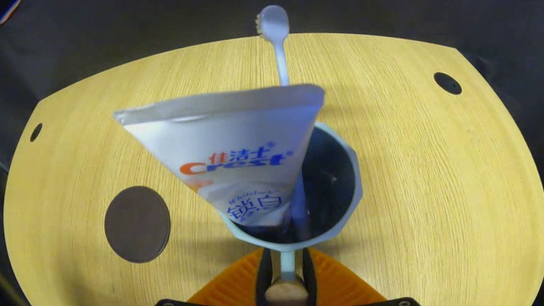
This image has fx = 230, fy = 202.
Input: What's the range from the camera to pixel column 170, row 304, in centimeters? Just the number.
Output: 6.6
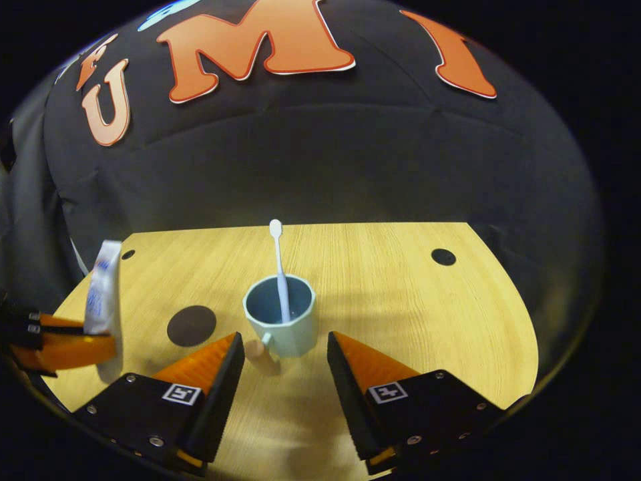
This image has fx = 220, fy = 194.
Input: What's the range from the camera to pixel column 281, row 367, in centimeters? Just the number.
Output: 20.6
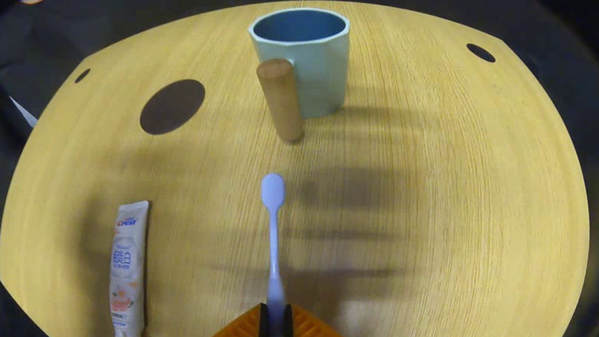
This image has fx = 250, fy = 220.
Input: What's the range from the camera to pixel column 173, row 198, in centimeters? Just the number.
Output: 19.5
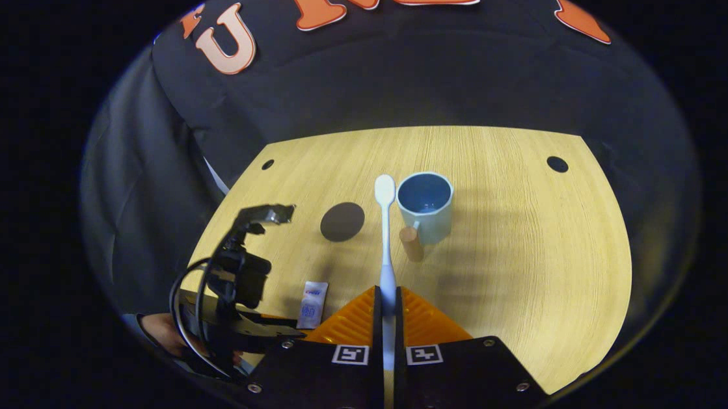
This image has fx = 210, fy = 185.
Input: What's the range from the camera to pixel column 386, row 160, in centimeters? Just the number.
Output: 45.9
